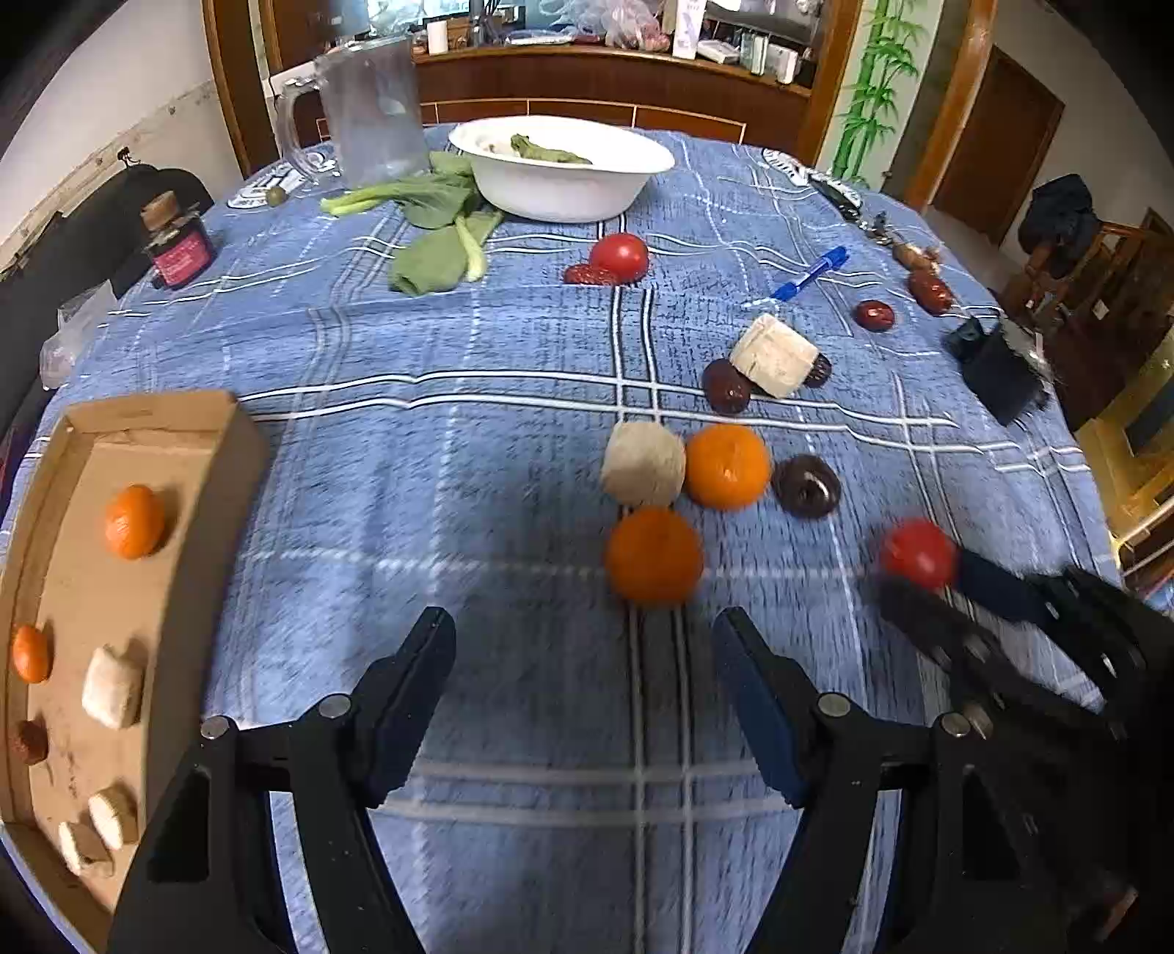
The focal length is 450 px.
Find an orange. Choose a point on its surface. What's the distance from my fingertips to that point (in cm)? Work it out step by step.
Where the fingertips would meet: pixel (584, 611), depth ≈ 13.1 cm
Orange: pixel (654, 561), depth ≈ 13.4 cm
Ahead = object depth − fingertip depth = 13.4 − 13.1 = 0.3 cm
Right of the fingertips ≈ 2.1 cm
Down from the fingertips ≈ -1.4 cm
Distance = √(ahead² + right² + down²) = √(0.3² + 2.1² + (-1.4)²) = 2.5 cm
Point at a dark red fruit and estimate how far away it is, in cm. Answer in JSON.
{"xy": [915, 551], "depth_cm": 12.7}
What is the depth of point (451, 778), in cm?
11.7
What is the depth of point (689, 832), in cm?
11.2
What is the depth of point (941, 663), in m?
0.10
